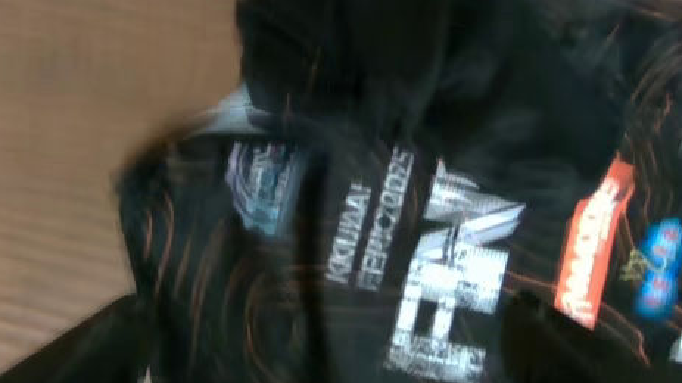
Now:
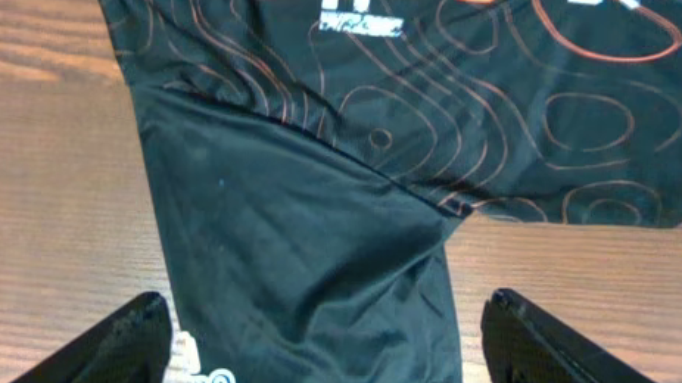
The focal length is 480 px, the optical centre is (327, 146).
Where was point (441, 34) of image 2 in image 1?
hidden
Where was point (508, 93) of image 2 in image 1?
out of view
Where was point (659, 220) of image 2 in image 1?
out of view
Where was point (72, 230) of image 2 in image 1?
out of view
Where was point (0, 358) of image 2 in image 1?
out of view
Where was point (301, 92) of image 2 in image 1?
out of view
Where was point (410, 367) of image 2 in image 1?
out of view
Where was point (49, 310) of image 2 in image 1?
out of view
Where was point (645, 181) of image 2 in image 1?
out of view
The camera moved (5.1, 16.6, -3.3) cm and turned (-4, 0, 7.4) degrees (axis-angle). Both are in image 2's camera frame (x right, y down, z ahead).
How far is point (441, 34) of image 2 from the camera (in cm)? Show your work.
Same point in image 1: hidden, so can't triangulate
Depth by eye ≈ 30.1 cm
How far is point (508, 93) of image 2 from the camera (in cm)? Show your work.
Same point in image 1: out of view, so can't triangulate
Depth by eye ≈ 30.4 cm
